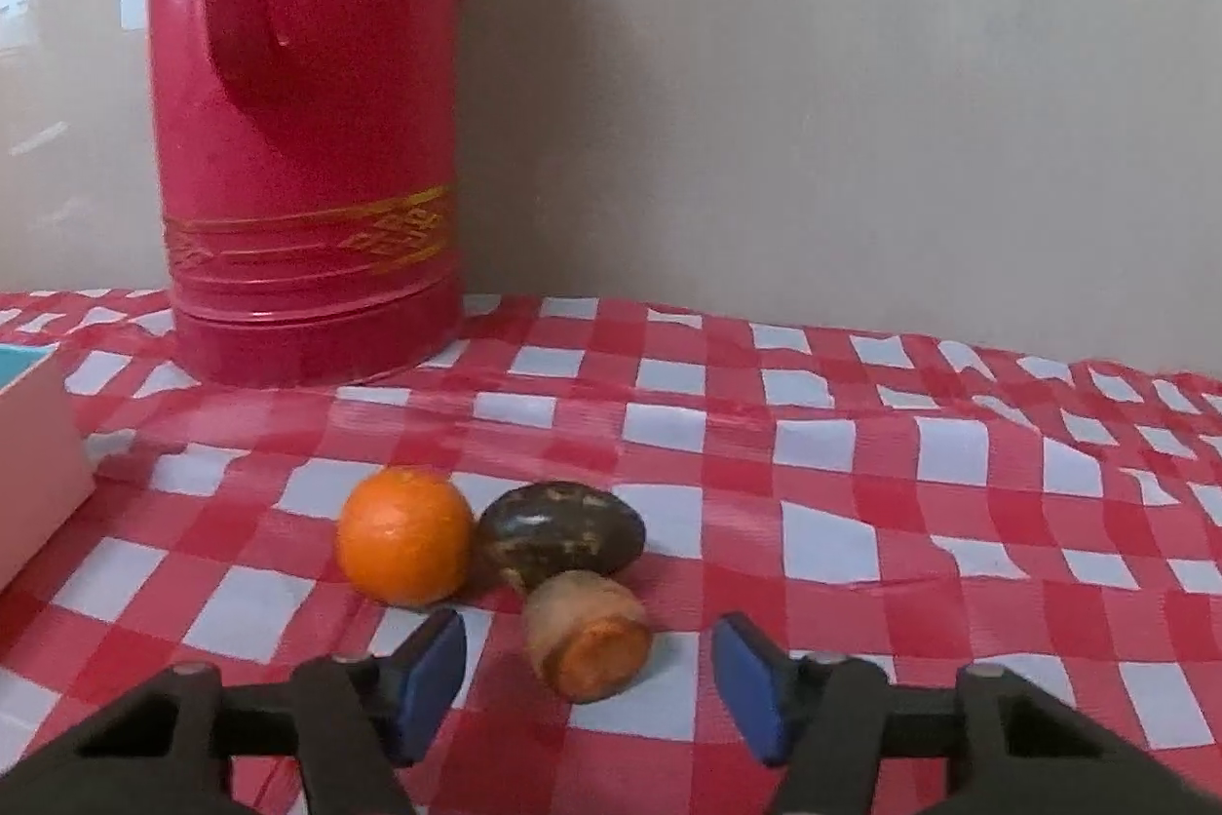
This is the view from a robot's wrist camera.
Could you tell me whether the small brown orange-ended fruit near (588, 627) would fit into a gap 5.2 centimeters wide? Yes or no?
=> yes
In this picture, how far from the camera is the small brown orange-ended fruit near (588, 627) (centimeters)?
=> around 16.4 centimeters
